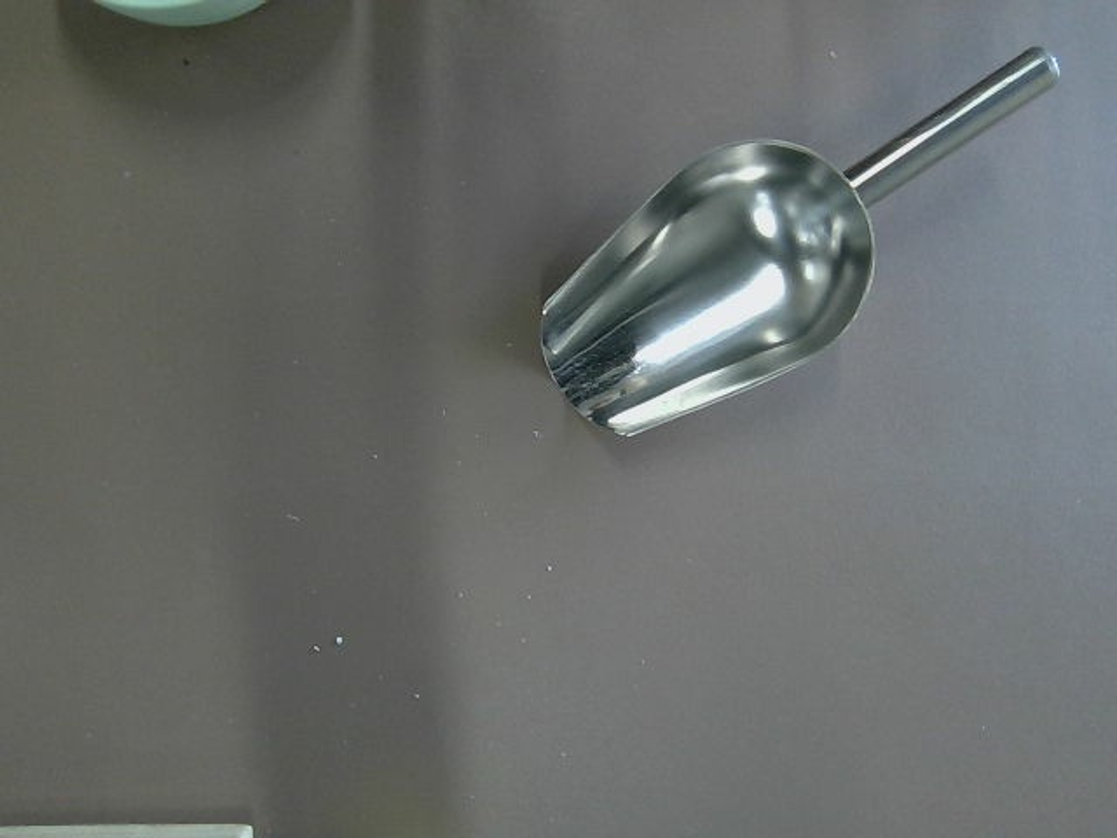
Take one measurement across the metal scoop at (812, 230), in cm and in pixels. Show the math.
True size ~ 8.1 cm
Edges: (733, 145), (866, 288)
Size in the image = sqrt((866 - 733)**2 + (288 - 145)**2) = 195 px
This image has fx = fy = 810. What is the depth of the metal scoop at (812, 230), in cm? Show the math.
Depth = focal length * true size / size in the image = 810 * 8.1 / 195 = 33.6 cm
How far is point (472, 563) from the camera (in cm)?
37.4
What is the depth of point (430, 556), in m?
0.373
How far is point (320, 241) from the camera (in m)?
0.372
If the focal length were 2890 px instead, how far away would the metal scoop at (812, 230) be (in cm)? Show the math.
Depth = focal length * true size / size in the image = 2890 * 8.1 / 195 = 120.0 cm
